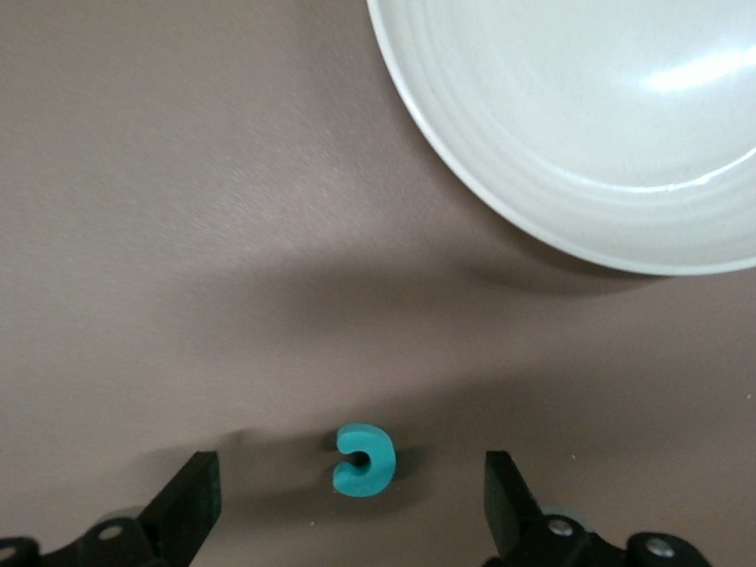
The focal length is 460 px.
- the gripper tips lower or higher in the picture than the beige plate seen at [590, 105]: lower
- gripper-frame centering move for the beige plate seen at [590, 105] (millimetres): 84 to the right; 127 up
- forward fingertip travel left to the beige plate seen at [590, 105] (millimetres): 7
